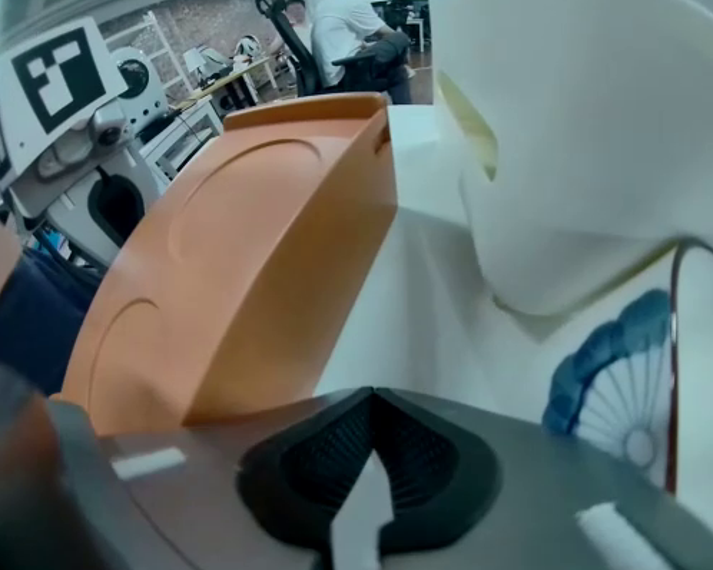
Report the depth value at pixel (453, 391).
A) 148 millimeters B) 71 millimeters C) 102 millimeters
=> C)
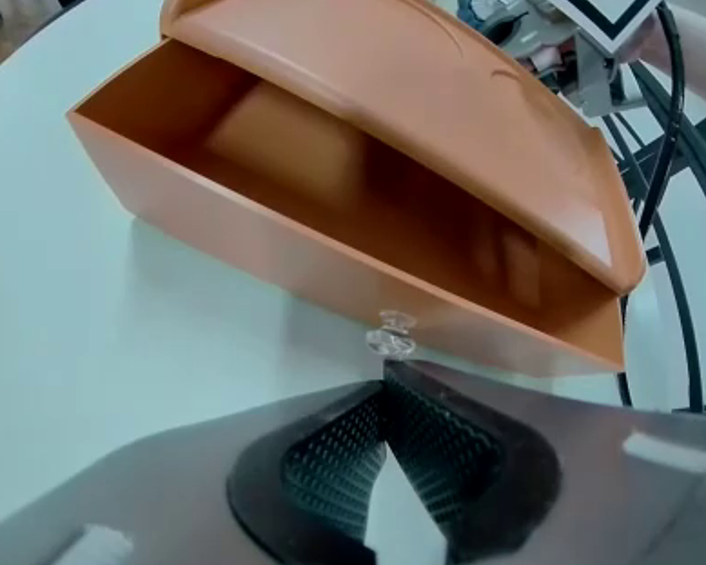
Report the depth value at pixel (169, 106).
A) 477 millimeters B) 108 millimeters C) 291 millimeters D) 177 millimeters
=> B)
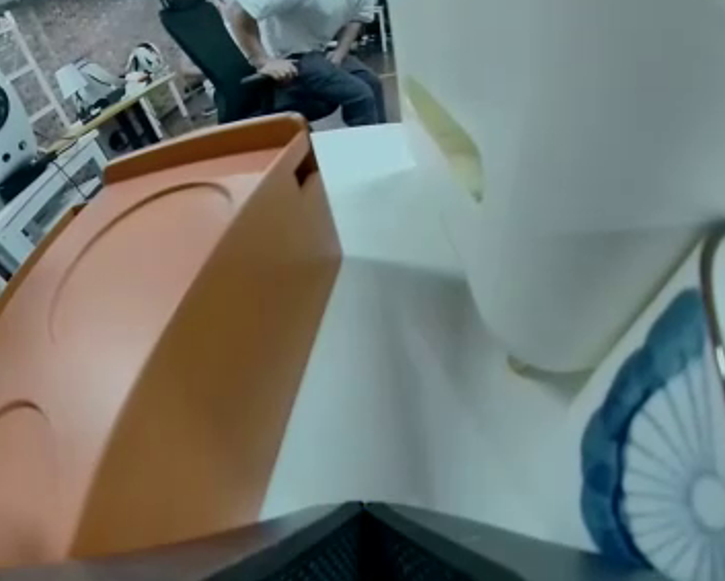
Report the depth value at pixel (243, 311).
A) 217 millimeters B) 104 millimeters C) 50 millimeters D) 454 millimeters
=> B)
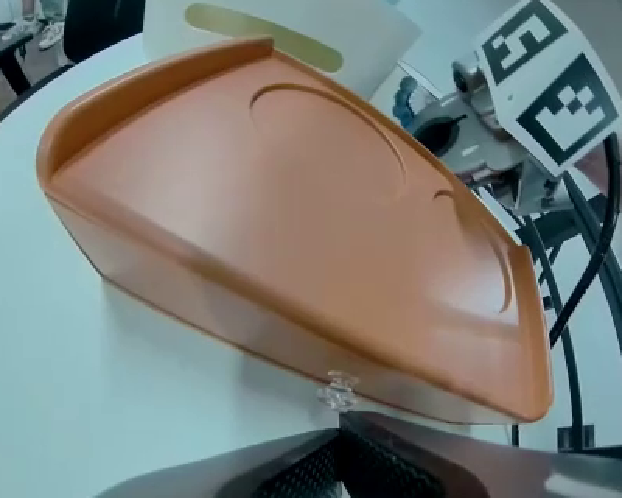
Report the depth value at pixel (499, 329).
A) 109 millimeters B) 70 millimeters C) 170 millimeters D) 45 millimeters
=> A)
